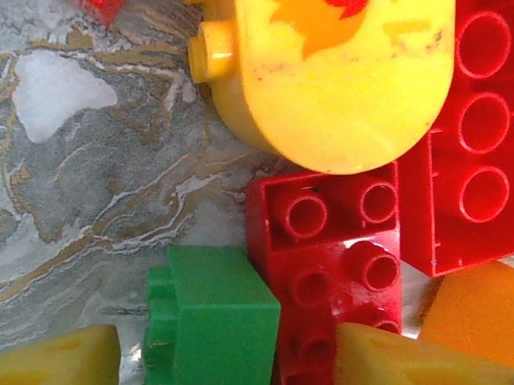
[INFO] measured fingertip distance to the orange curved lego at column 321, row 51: 7 centimeters
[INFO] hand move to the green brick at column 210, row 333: Left by 0 centimeters, up by 2 centimeters, back by 1 centimeter
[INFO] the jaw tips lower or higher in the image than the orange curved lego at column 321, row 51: Lower
